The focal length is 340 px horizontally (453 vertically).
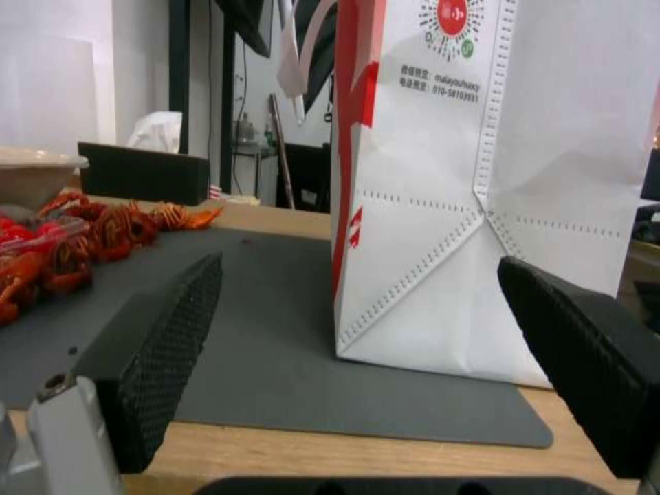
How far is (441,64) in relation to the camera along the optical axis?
22.1cm

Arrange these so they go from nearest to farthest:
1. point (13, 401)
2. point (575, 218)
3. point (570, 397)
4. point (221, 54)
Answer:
point (570, 397), point (13, 401), point (575, 218), point (221, 54)

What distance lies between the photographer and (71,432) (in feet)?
0.203

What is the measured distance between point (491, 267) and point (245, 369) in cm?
18.4

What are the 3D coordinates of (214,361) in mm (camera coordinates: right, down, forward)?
(-82, 60, 233)

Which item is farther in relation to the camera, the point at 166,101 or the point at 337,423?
the point at 166,101

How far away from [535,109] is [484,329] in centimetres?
12.0

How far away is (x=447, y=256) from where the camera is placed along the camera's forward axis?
0.786 ft

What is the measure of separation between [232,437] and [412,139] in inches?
7.02

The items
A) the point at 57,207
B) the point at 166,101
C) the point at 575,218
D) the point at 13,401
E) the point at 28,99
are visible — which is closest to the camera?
the point at 13,401

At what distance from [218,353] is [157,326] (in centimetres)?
17.3

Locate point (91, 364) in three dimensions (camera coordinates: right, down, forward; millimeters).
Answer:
(-52, 19, 70)

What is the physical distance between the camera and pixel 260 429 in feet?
0.599

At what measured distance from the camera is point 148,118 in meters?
0.725

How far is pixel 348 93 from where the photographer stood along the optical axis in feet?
0.857

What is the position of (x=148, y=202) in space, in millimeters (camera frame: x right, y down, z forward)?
(-379, -71, 685)

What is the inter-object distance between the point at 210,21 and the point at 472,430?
1.208m

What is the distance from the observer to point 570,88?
0.220 metres

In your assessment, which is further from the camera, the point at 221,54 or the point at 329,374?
the point at 221,54

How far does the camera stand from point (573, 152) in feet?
0.746

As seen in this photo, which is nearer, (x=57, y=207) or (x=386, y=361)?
(x=386, y=361)

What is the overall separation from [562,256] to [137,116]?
0.953 m

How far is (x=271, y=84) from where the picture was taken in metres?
2.722
